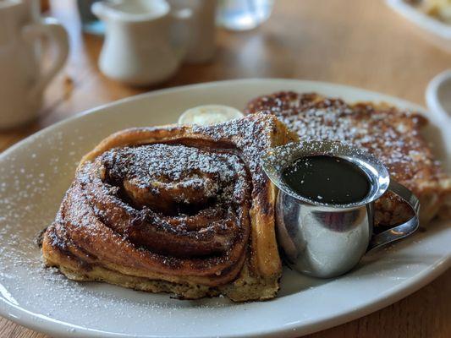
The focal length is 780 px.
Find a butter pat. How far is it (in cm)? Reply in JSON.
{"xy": [209, 115], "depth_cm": 51.7}
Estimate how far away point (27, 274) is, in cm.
41.0
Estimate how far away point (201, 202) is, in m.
0.421
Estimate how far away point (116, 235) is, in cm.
40.3
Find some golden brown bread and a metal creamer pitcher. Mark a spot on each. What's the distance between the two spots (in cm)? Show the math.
Golden brown bread: pixel (174, 212), depth ≈ 42.0 cm
Metal creamer pitcher: pixel (332, 223), depth ≈ 40.1 cm
Offset in the image plane ≈ 8.2 cm
Depth offset = 42.0 - 40.1 = 1.9 cm
Straight-line distance = √(offset in the image plane² + depth offset²) = √(8.2² + 1.9²) = 8.4 cm
